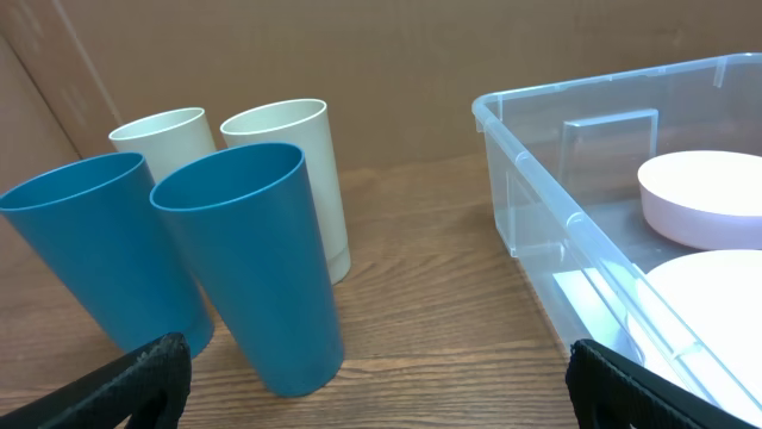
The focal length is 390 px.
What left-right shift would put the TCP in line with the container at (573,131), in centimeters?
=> Right 19.1cm.
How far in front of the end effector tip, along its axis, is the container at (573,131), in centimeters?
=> Roughly 31.3cm.
